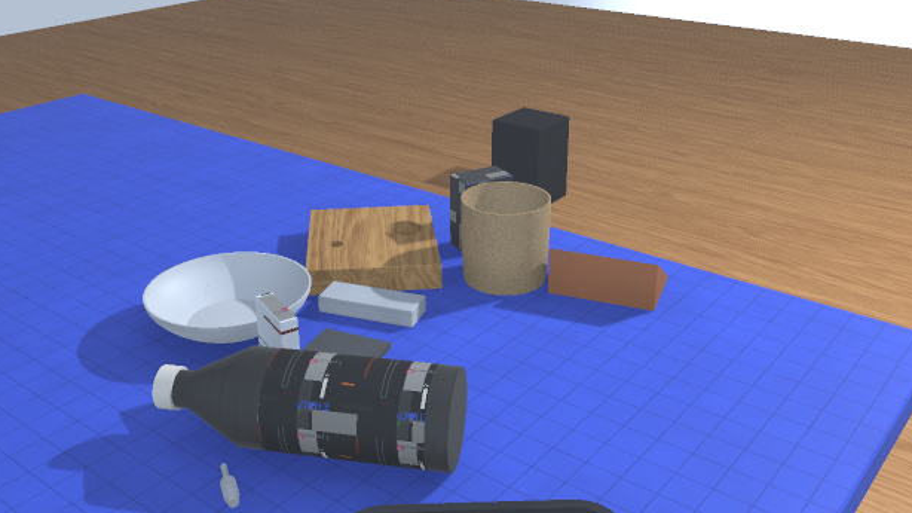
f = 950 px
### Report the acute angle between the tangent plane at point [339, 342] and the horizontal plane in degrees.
Approx. 0°.

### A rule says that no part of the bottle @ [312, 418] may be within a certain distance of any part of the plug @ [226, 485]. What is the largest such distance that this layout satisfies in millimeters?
Approx. 13 mm.

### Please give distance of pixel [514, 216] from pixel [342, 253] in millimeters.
Approx. 169 mm.

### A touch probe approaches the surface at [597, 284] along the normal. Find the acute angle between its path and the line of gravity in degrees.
Approx. 90°.

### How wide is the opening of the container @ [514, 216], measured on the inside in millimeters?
Approx. 77 mm.

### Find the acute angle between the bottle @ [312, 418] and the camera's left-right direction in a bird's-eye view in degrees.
Approx. 11°.

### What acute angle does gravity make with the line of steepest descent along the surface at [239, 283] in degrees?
Approx. 53°.

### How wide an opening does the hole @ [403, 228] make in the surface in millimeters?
Approx. 36 mm.

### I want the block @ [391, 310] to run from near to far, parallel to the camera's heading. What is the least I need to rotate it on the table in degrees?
Approx. 71°.

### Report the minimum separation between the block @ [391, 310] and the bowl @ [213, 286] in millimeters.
Approx. 13 mm.

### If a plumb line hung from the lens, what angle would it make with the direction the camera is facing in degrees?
Approx. 65°.

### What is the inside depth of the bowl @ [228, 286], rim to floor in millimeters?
Approx. 32 mm.

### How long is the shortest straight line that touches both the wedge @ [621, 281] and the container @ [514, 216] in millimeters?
Approx. 7 mm.

